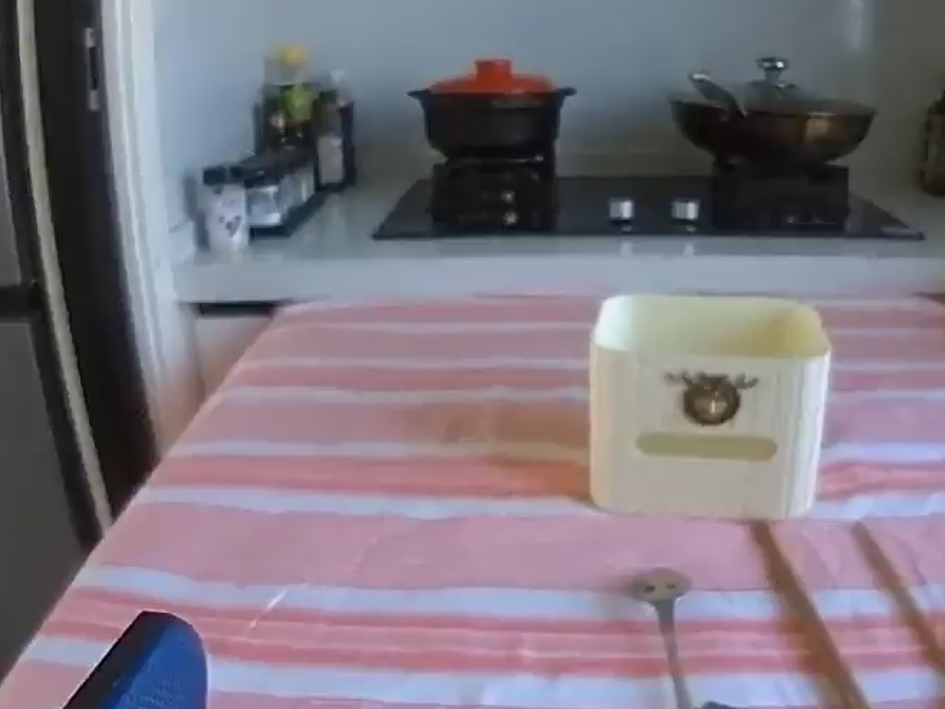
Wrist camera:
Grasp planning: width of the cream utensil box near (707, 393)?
0.155 m
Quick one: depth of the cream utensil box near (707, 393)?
0.572 m
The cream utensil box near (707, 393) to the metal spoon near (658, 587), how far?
0.130 m
